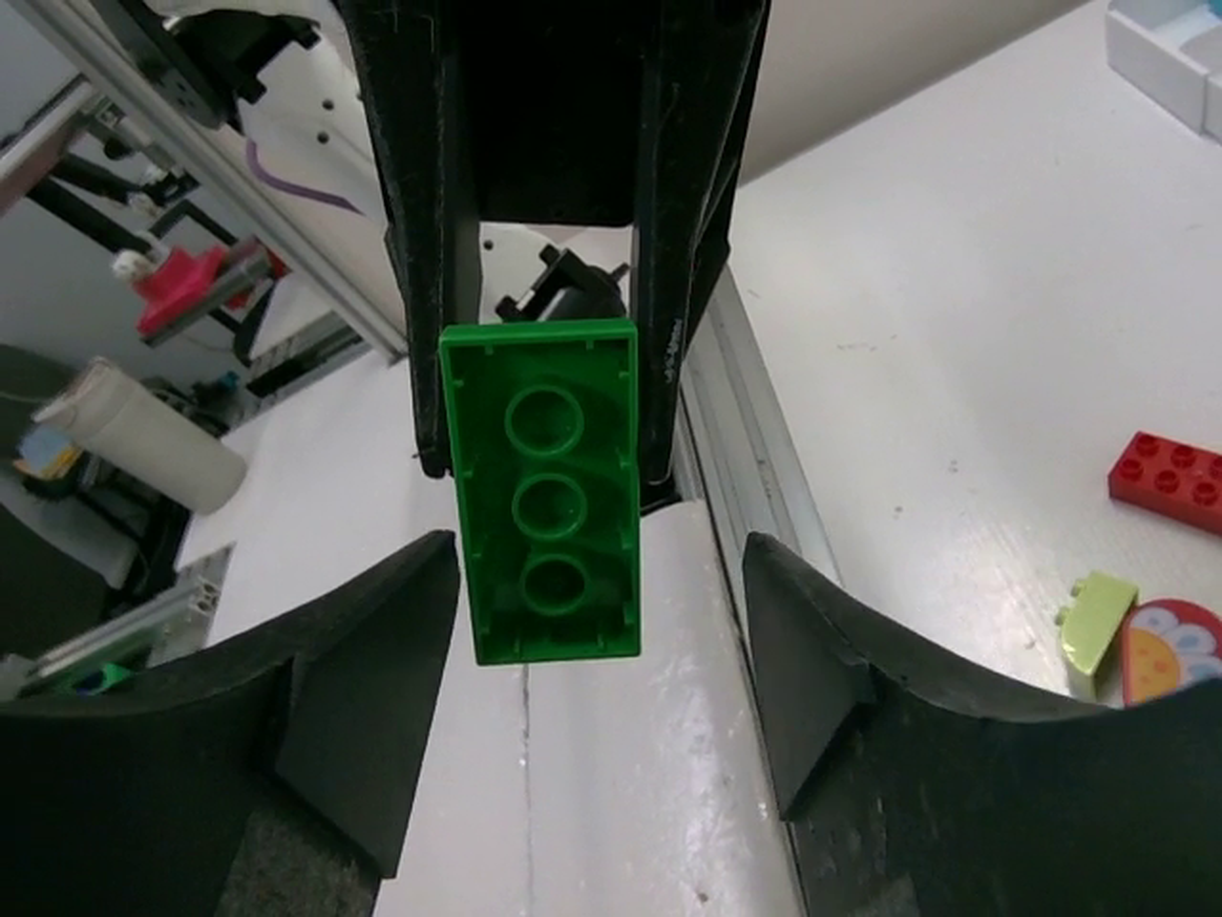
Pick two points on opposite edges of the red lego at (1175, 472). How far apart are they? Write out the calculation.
Actual size ≈ 3.5 cm
Edges: (1161, 514), (1185, 446)
Size in the image = √((1185 − 1161)² + (514 − 446)²) = 72 px
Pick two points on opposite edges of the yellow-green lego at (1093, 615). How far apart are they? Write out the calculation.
Actual size ≈ 4.9 cm
Edges: (1067, 677), (1111, 575)
Size in the image = √((1111 − 1067)² + (677 − 575)²) = 111 px
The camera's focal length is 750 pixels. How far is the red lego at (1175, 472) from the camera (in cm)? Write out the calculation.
Depth = focal length × actual size / size in the image = 750 × 3.5 / 72 = 36.5 cm
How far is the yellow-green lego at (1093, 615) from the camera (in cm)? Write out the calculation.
Depth = focal length × actual size / size in the image = 750 × 4.9 / 111 = 33.1 cm
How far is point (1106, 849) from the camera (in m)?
0.039
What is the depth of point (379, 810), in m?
0.100
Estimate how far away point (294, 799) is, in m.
0.076
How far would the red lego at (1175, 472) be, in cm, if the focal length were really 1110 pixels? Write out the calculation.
Depth = focal length × actual size / size in the image = 1110 × 3.5 / 72 = 54.0 cm
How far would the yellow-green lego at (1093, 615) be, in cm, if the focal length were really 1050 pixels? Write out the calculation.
Depth = focal length × actual size / size in the image = 1050 × 4.9 / 111 = 46.4 cm
